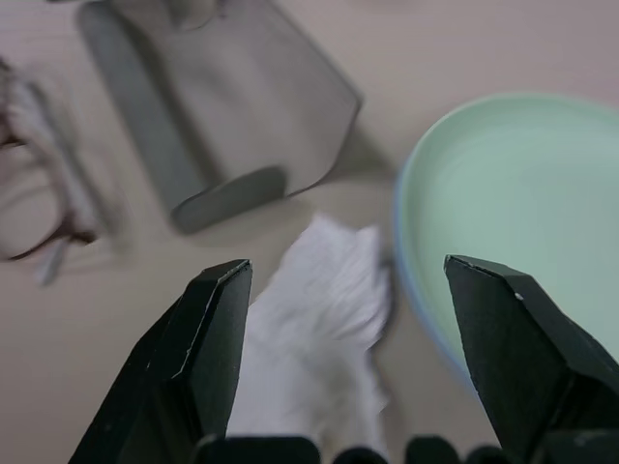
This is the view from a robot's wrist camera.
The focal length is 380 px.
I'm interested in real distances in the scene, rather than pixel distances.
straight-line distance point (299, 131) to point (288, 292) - 9.8 centimetres
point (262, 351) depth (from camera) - 15.9 centimetres
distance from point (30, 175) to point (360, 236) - 16.5 centimetres
